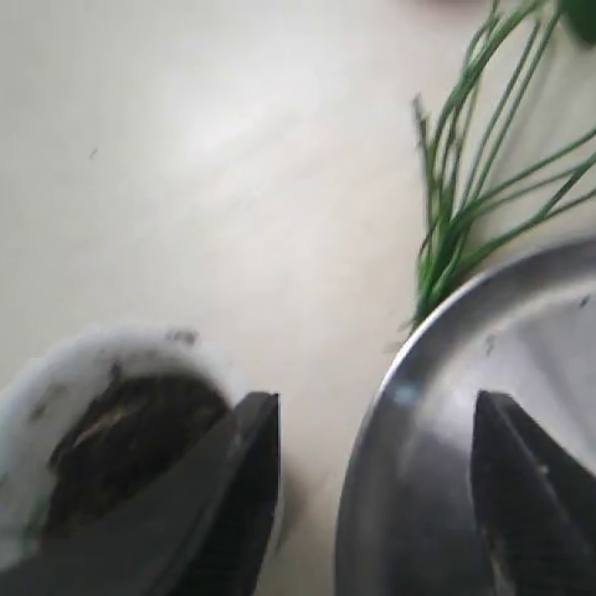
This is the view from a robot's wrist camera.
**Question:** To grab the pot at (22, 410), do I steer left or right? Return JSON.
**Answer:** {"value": "left"}

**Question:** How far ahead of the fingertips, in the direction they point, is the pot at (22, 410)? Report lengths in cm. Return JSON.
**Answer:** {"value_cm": 10}

